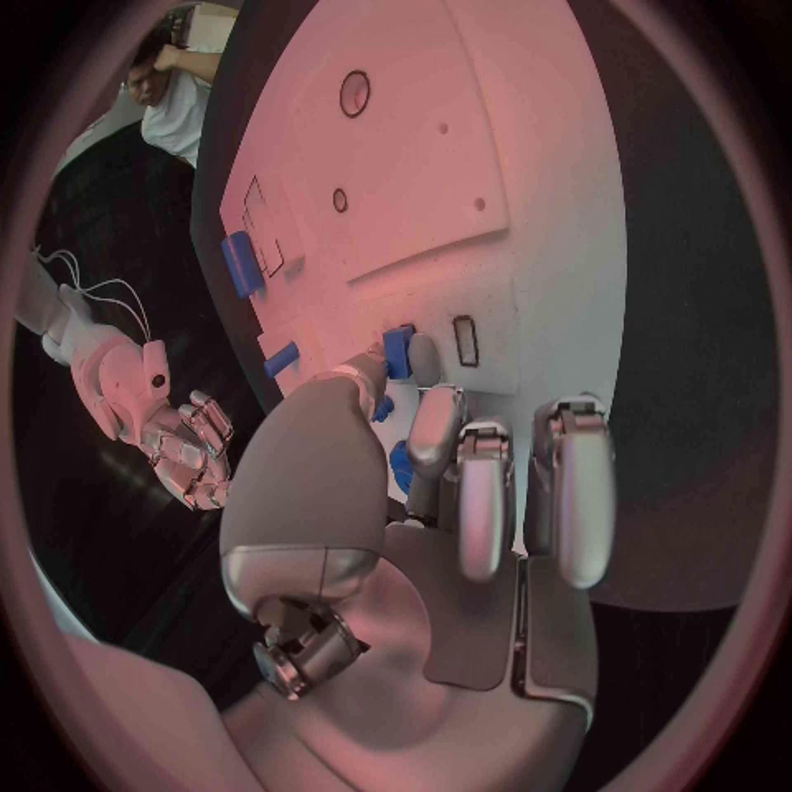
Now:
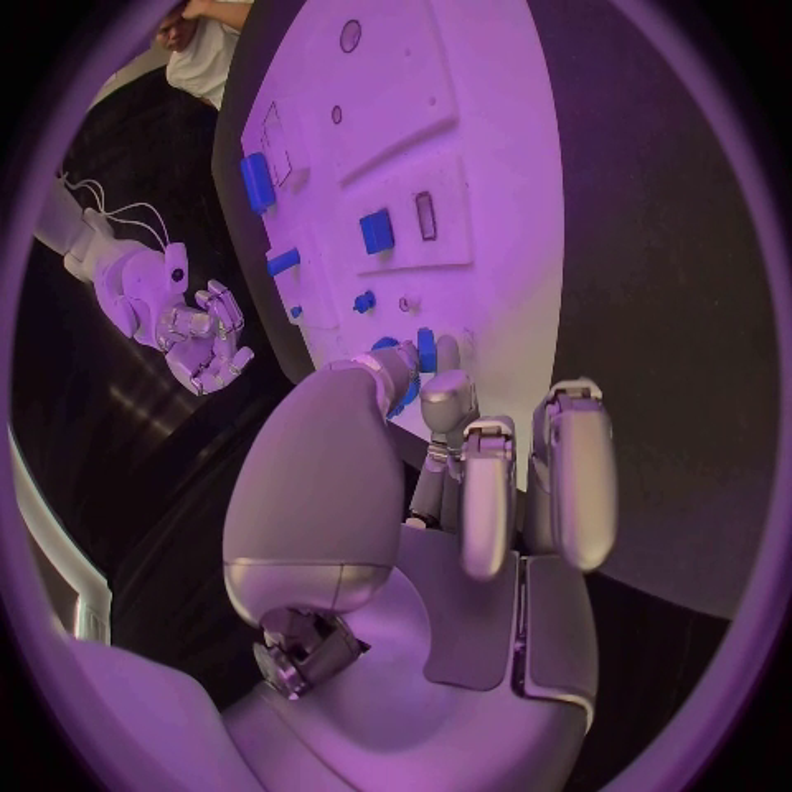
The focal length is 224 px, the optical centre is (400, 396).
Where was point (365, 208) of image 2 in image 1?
[383, 319]
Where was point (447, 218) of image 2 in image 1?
[493, 347]
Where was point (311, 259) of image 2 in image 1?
[312, 356]
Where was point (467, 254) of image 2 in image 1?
[514, 385]
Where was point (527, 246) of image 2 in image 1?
[578, 377]
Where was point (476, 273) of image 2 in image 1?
[519, 399]
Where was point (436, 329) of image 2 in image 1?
hidden
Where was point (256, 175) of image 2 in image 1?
[241, 259]
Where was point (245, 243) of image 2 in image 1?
[231, 318]
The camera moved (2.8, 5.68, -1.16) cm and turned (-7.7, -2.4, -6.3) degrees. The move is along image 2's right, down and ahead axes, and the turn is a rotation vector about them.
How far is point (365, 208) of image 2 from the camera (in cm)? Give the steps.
Match in image 1: (383, 319)
Lens distortion: too large to triangulate
Depth by eye ≈ 15.1 cm
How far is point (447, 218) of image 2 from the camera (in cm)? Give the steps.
Match in image 1: (493, 347)
Lens distortion: too large to triangulate
Depth by eye ≈ 11.7 cm
